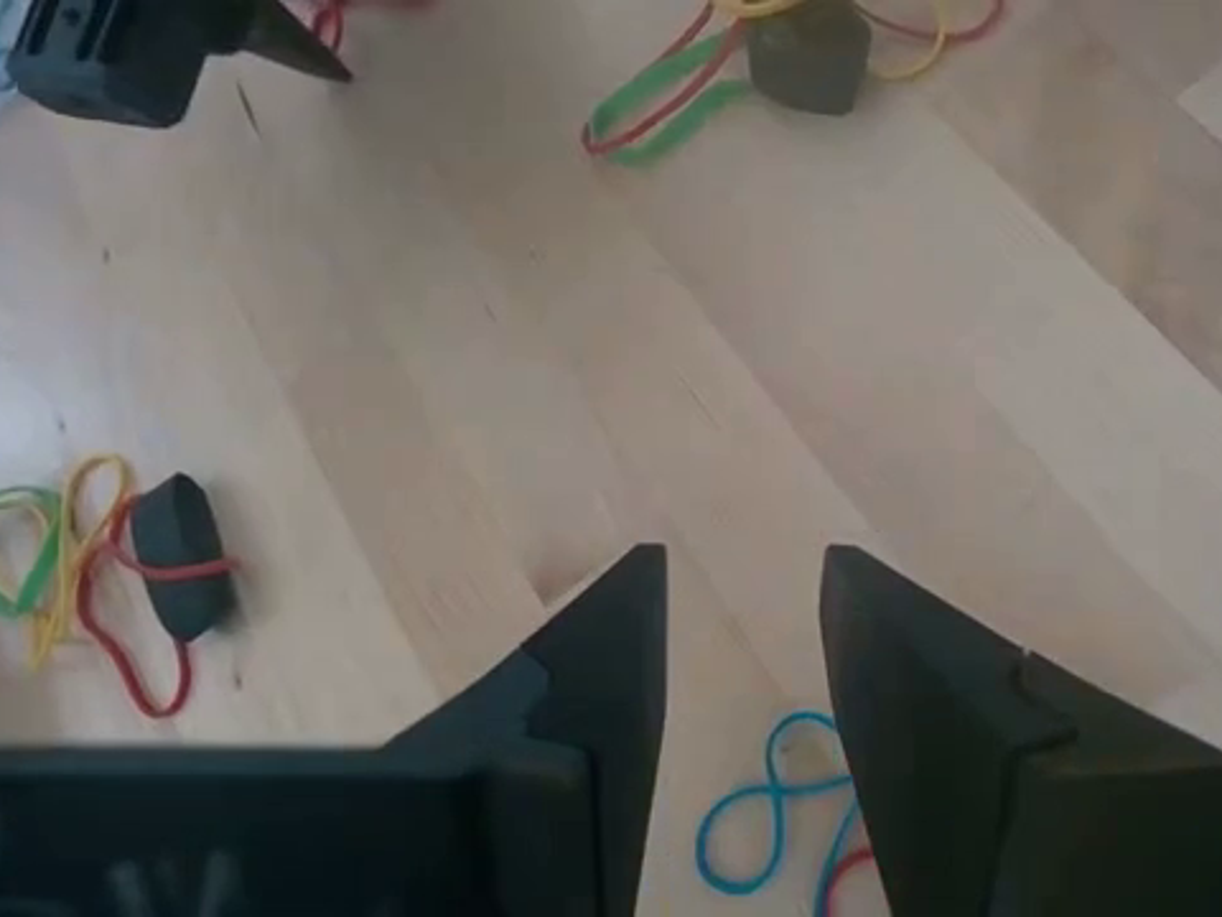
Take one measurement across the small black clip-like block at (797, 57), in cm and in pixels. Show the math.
Physical size ≈ 3.6 cm
Edges: (749, 57), (866, 57)
Size in pixels = 866 - 749 = 117 px
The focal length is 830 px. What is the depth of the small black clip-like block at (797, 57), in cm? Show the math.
Depth = focal length × physical size / size in pixels = 830 × 3.6 / 117 = 25.5 cm
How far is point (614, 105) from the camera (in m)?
0.290
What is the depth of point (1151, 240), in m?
0.227
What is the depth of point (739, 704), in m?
0.234
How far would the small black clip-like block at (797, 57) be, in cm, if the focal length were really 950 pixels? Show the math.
Depth = focal length × physical size / size in pixels = 950 × 3.6 / 117 = 29.2 cm
